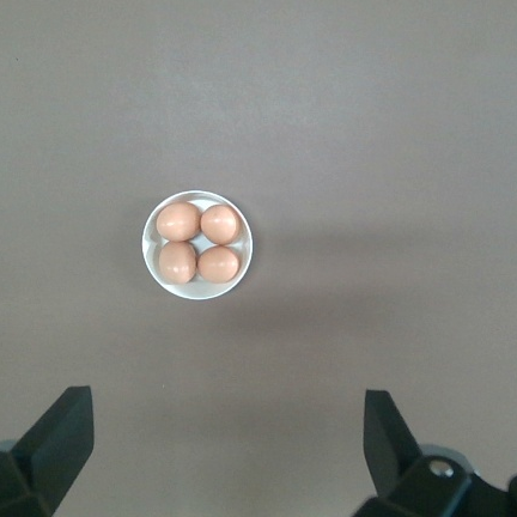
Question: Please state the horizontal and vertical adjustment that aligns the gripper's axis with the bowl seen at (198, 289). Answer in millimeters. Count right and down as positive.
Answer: -59, 45

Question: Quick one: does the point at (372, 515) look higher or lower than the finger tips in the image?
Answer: Lower

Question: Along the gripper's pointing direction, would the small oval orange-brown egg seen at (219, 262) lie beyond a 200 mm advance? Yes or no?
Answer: Yes

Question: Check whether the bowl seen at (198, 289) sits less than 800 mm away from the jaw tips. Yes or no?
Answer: Yes

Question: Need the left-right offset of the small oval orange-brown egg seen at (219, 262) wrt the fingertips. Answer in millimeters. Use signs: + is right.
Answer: -34

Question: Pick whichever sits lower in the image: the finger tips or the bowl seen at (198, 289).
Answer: The finger tips

